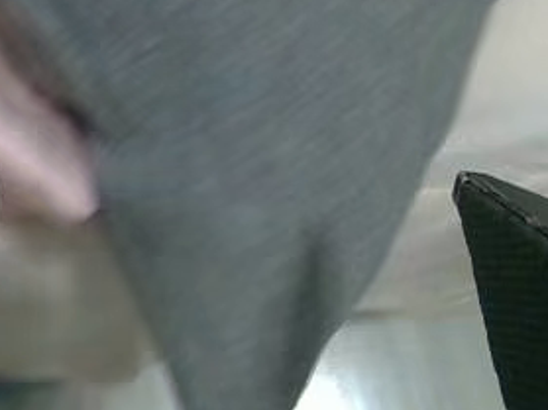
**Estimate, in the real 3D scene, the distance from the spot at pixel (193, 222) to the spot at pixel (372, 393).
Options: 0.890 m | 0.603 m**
0.603 m

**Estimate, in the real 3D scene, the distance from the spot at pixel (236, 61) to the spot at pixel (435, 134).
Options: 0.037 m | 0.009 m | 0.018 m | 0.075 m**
0.075 m

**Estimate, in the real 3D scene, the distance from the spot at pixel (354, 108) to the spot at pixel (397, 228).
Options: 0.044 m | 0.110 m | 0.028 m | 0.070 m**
0.044 m

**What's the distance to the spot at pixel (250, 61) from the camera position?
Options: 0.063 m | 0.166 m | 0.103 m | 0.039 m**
0.166 m

